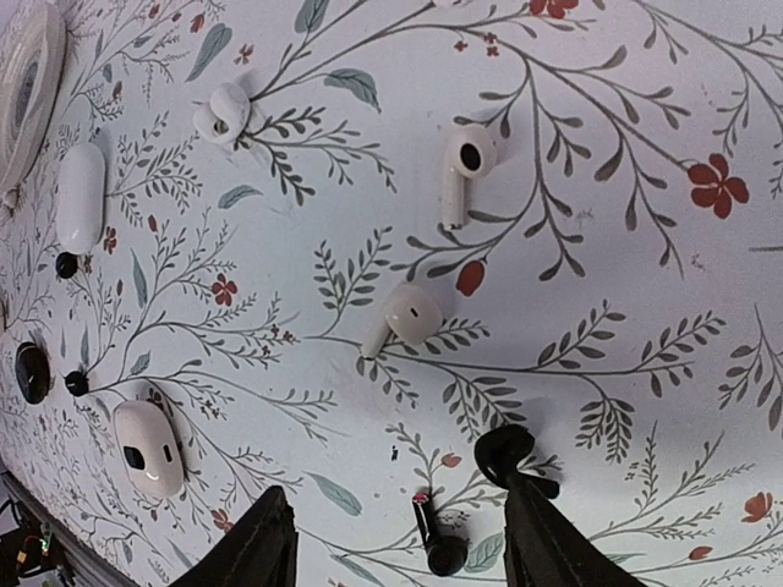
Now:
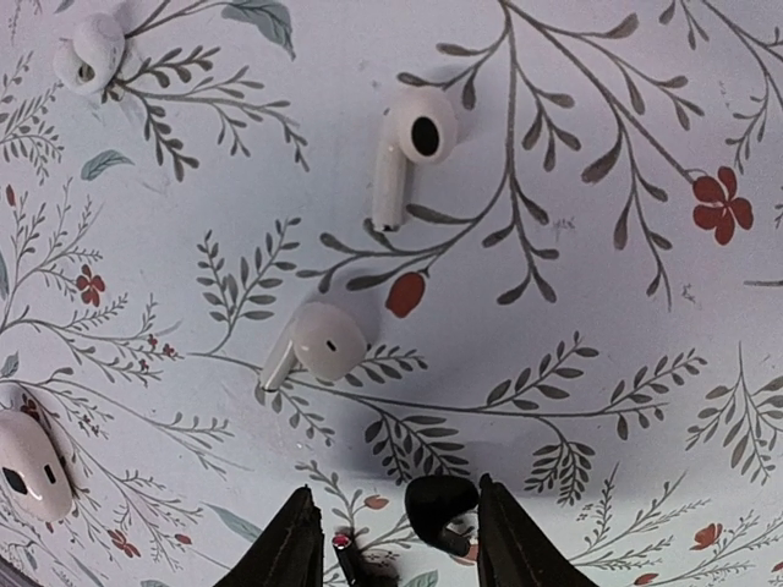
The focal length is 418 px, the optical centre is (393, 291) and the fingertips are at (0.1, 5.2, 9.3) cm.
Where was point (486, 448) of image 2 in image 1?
[540, 404]
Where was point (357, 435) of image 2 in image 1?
[437, 397]
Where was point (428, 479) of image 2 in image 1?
[494, 432]
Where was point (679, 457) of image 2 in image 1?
[715, 416]
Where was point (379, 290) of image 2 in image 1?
[451, 276]
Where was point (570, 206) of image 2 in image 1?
[588, 200]
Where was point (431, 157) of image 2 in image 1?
[476, 171]
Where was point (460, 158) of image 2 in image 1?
[503, 174]
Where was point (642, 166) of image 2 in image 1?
[642, 163]
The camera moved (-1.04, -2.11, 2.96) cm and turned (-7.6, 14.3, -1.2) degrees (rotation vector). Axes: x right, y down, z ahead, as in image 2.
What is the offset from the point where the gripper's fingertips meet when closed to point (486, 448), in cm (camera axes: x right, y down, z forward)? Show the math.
Same point in image 1: (540, 404)
Lens distortion: small
With the camera's turn undone = (540, 404) rotated by (7.6, -14.3, 1.2) degrees = (426, 344)
Parallax in y = 344 − 448 = -104 px
Pixels from centre = 344 − 291 = 53 px
Depth = (focal length × move down − pixels from centre × move ahead) / parallax = (418 × (-2.11) − 53 × 2.96) / (-104) = (-881.98 − 156.88) / (-104) = -1038.86 / (-104) = 10.0 cm
Right of the camera ≈ 2.4 cm
Down from the camera ≈ 4.0 cm
Offset = (right, down, depth) − fingertips = (2.4, 4.0, 10.0) − (0.1, 5.2, 9.3) = (2.3, -1.2, 0.7) cm
Between the fingers? maybe
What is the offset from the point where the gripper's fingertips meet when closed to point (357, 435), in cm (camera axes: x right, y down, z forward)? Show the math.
Same point in image 1: (437, 397)
Lens distortion: small
With the camera's turn undone = (437, 397) rotated by (7.6, -14.3, 1.2) degrees = (331, 340)
Parallax in y = 340 − 435 = -95 px
Pixels from centre = 340 − 291 = 49 px
Depth = (focal length × move down − pixels from centre × move ahead) / parallax = (418 × (-2.11) − 49 × 2.96) / (-95) = (-881.98 − 145.04) / (-95) = -1027.02 / (-95) = 10.8 cm
Right of the camera ≈ -1.0 cm
Down from the camera ≈ 3.9 cm
Offset = (right, down, depth) − fingertips = (-1.0, 3.9, 10.8) − (0.1, 5.2, 9.3) = (-1.1, -1.3, 1.5) cm
Between the fingers? no
